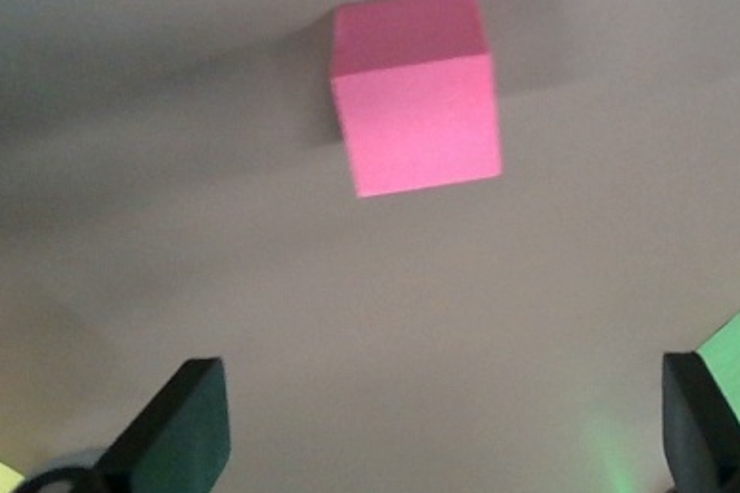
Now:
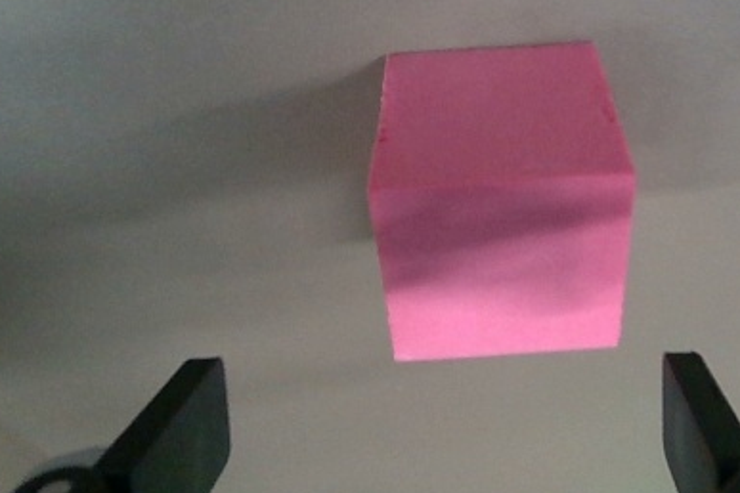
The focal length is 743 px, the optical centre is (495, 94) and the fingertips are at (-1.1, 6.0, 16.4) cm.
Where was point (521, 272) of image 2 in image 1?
[433, 124]
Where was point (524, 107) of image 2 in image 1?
[427, 27]
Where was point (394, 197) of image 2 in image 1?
[347, 81]
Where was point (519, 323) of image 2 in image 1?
[436, 160]
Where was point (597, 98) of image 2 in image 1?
[472, 17]
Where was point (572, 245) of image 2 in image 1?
[463, 104]
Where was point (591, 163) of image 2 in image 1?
[469, 50]
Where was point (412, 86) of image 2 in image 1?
[354, 21]
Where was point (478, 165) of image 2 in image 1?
[399, 58]
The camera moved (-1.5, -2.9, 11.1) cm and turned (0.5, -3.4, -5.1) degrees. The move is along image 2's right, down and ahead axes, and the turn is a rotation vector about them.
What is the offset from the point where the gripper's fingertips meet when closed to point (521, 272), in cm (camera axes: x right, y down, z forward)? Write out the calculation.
In image 1: (433, 124)
Lens distortion: small
With the camera's turn undone = (433, 124) rotated by (-0.5, 3.4, 5.1) degrees = (474, 127)
Disparity in y = 127 - 272 = -145 px
Pixels from centre = 127 - 94 = 33 px
Depth = (focal length * move down - pixels from centre * move ahead) / disparity = (743 * (-2.9) - 33 * 11.1) / (-145) = (-2154.7 - 366.3) / (-145) = -2521 / (-145) = 17.4 cm
Right of the camera = (x - centre x) * depth / focal length = (521 - 495) * 17.4 / 743 = 0.6 cm
Down from the camera = (y - centre y) * depth / focal length = (272 - 94) * 17.4 / 743 = 4.2 cm
From the fingertips = (right, down, depth) - fingertips = (0.6, 4.2, 17.4) - (-1.1, 6.0, 16.4) = (1.7, -1.8, 1.0) cm
Between the fingers? maybe
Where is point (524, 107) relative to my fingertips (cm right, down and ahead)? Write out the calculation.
In image 1: (427, 27)
Lens distortion: small
With the camera's turn undone = (427, 27) rotated by (-0.5, 3.4, 5.1) degrees = (477, 30)
Disparity in y = 30 - 107 = -77 px
Pixels from centre = 30 - 94 = -64 px
Depth = (focal length * move down - pixels from centre * move ahead) / disparity = (743 * (-2.9) - (-64) * 11.1) / (-77) = (-2154.7 - (-710.4)) / (-77) = -1444.3 / (-77) = 18.8 cm
Right of the camera = (x - centre x) * depth / focal length = (524 - 495) * 18.8 / 743 = 0.7 cm
Down from the camera = (y - centre y) * depth / focal length = (107 - 94) * 18.8 / 743 = 0.3 cm
From the fingertips = (right, down, depth) - fingertips = (0.7, 0.3, 18.8) - (-1.1, 6.0, 16.4) = (1.8, -5.7, 2.4) cm
Between the fingers? no
